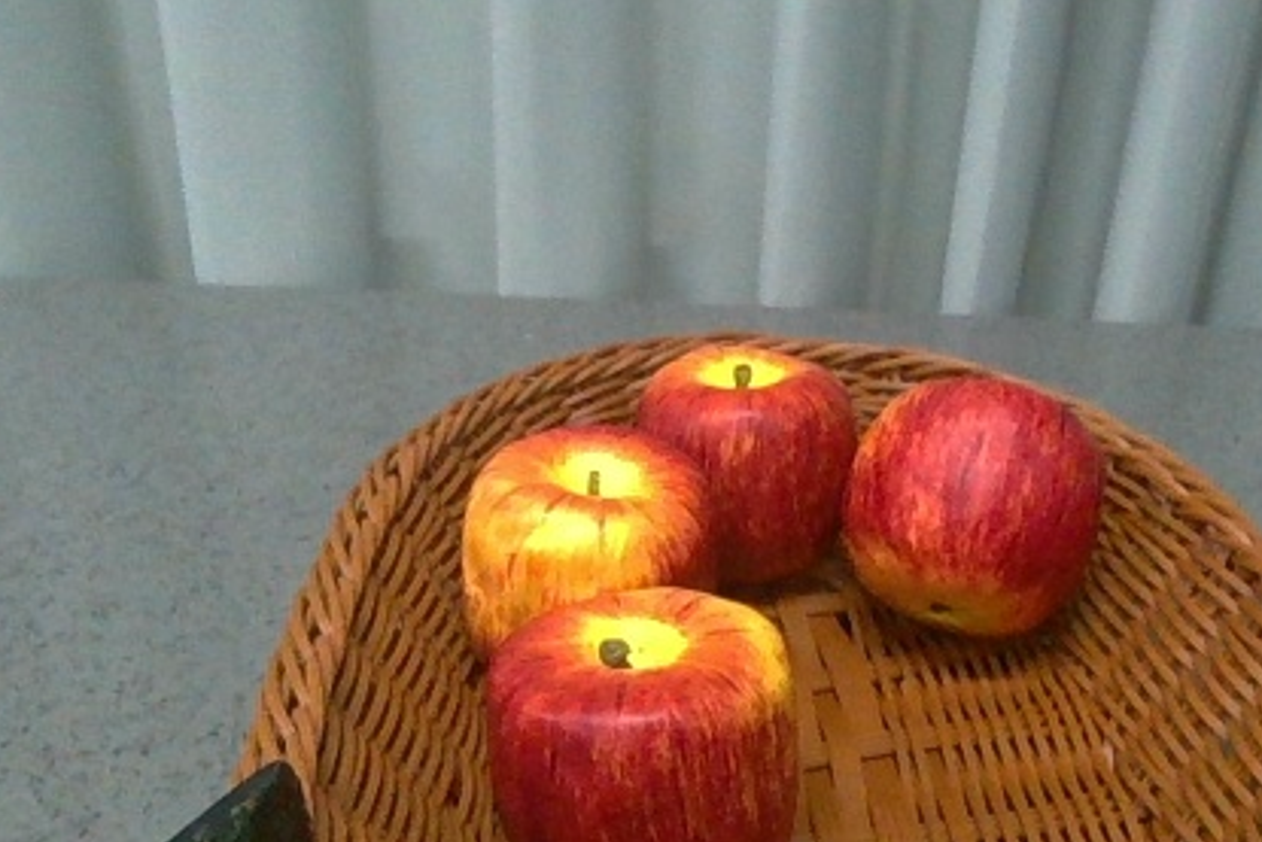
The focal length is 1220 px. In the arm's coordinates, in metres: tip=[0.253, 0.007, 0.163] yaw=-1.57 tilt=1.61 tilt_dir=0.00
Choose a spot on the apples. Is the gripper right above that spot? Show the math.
Apples: at (643, 752)
Spot straight below the gripper: below the image
Error right in the image: about -0.015 m
Error up in the image: about 0.107 m
Image right, in the arm's axes = (cos(yaw), sin(yaw)) = (cos(-1.57), sin(-1.57)) = (0.001, -1.000)
Image up, in the arm's axes = (-sin(yaw), cos(yaw)) = (1.000, 0.001)
Move = error right * image right + error up * image up = -0.015 * (0.001, -1.000) + 0.107 * (1.000, 0.001) = (0.107, 0.015) m
New position = tip + move = (0.253, 0.007) + (0.107, 0.015) = (0.360, 0.022) m
Distance to move = sqrt(0.107^2 + 0.015^2) = 0.108 m
Lined up (within 0.02 m)? 0.108 >= 0.02, so no
